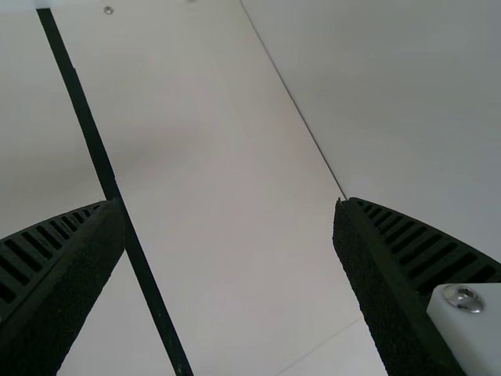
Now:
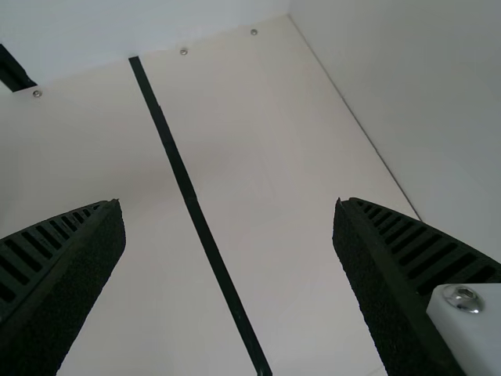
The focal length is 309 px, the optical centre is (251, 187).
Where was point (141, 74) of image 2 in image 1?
[52, 29]
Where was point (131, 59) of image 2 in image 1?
[39, 11]
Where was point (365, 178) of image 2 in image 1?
[303, 165]
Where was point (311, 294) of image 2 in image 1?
[240, 286]
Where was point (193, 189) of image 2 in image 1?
[111, 168]
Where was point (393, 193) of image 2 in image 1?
[329, 182]
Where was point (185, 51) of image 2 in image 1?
[111, 9]
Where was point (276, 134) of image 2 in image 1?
[211, 112]
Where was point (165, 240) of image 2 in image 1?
hidden
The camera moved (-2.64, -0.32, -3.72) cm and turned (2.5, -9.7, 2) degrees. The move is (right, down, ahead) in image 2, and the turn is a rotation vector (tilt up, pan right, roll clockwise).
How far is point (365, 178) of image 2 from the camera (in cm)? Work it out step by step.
Match in image 1: (303, 165)
Lens distortion: small
Corrected for the turn = (303, 165) rotated by (-2.5, 9.7, -2) degrees = (358, 175)
Shift in x = 358 - 365 = -7 px, too small to triangulate
Depth ~ 49.3 cm
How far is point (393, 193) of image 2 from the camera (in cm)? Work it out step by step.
Match in image 1: (329, 182)
Lens distortion: small
Corrected for the turn = (329, 182) rotated by (-2.5, 9.7, -2) degrees = (388, 192)
Shift in x = 388 - 393 = -5 px, too small to triangulate
Depth ~ 48.5 cm
